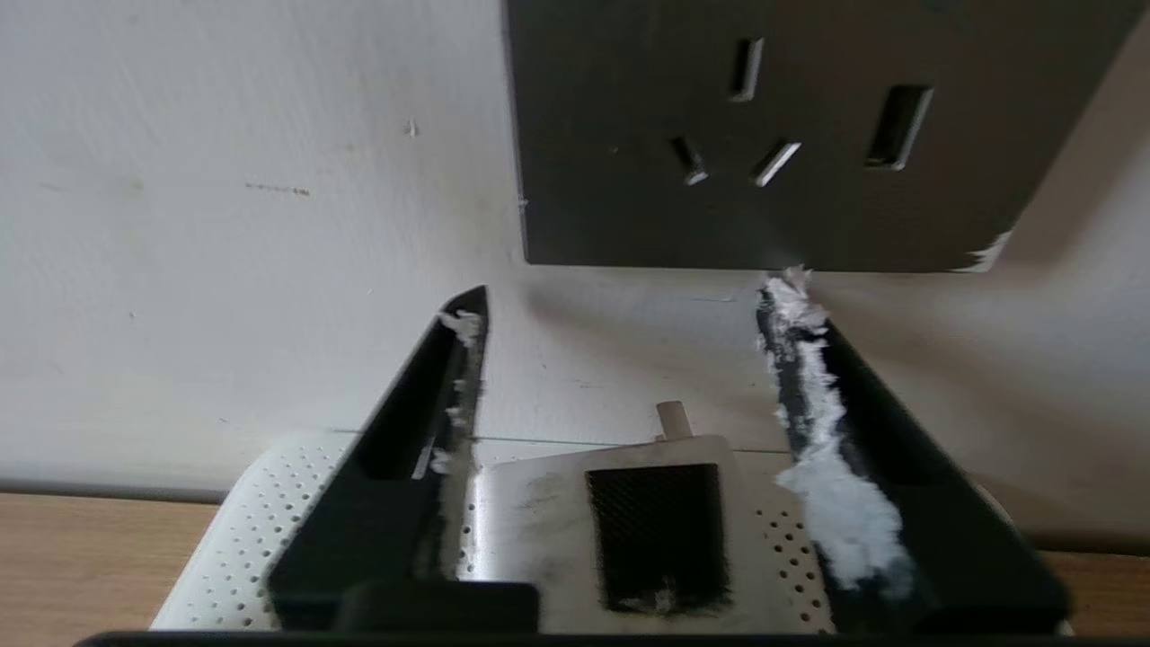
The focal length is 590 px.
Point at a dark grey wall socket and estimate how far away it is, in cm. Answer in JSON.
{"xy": [756, 133], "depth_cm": 8.9}
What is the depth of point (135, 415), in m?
0.17
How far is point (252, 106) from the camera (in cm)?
10.2
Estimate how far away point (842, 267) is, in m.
0.11
